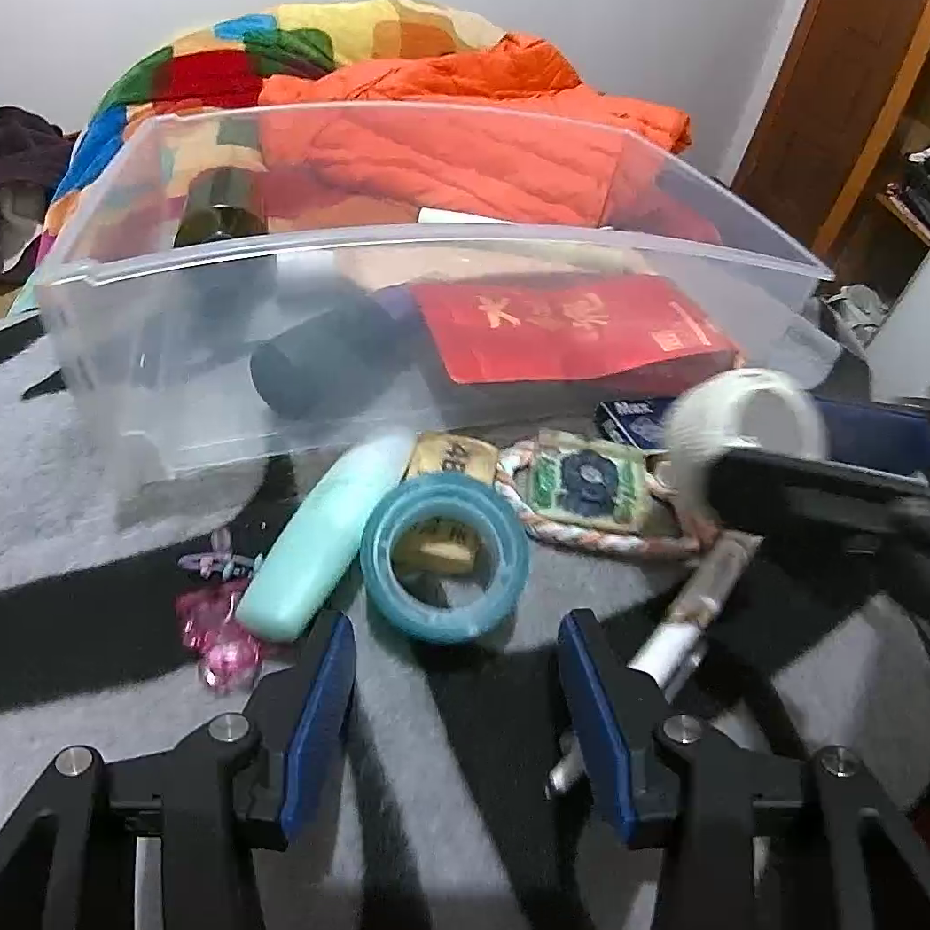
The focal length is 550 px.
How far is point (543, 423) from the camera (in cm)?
18.8
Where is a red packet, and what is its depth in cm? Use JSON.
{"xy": [579, 328], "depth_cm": 15.9}
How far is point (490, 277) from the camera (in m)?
0.133
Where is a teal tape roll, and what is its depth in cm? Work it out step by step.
Position in the image: (431, 496)
Endpoints: (387, 495), (500, 621)
Size in pixels = sqrt((500 - 387)**2 + (621 - 495)**2) = 169 px
Real size ~ 3.9 cm
Depth = focal length * real size / size in pixels = 550 * 3.9 / 169 = 12.7 cm
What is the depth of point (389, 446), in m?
0.152
